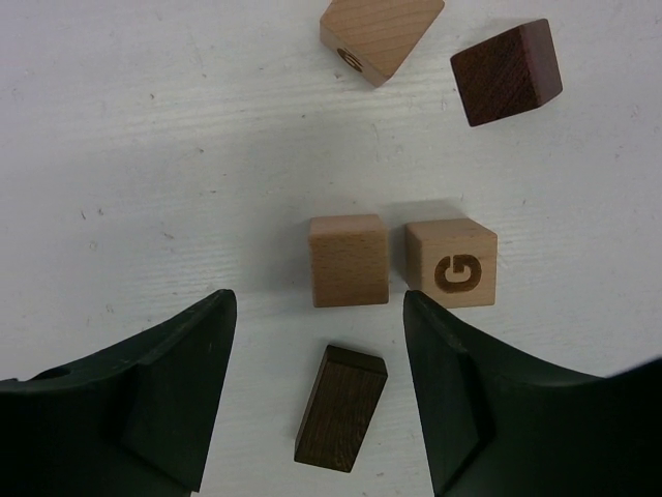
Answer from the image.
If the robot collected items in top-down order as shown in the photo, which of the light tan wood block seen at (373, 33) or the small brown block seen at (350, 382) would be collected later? the small brown block
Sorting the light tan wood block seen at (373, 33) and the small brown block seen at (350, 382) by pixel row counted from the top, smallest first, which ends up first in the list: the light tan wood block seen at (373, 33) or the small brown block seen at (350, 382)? the light tan wood block
